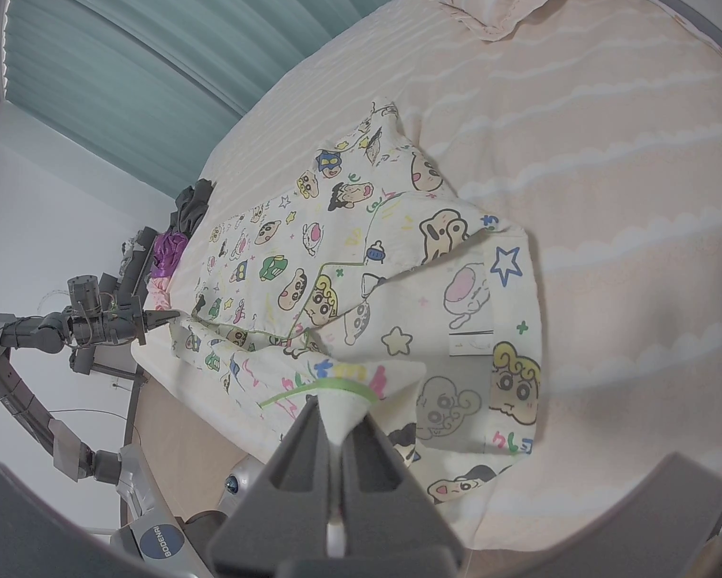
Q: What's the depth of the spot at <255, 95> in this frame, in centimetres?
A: approx. 124.9cm
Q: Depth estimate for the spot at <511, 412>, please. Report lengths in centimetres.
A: approx. 12.8cm
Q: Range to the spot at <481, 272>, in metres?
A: approx. 0.170m
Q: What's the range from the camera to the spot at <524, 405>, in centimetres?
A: approx. 12.3cm
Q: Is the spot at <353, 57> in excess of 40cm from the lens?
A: yes
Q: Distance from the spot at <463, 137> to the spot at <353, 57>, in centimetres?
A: approx. 56.0cm
